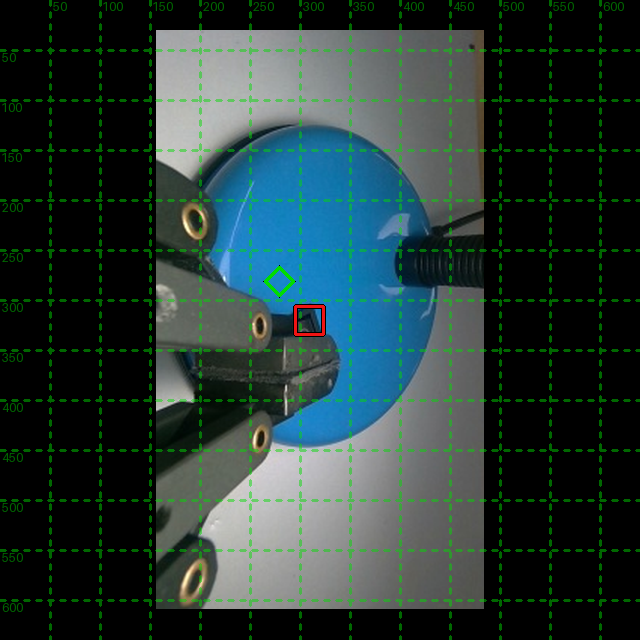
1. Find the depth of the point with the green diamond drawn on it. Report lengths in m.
0.117 m.
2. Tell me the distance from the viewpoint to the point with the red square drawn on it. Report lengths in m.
0.124 m.
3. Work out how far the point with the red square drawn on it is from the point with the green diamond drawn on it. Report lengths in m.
0.019 m.
